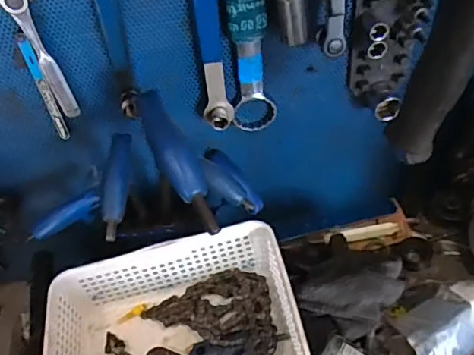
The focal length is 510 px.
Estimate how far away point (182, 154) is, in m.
0.43
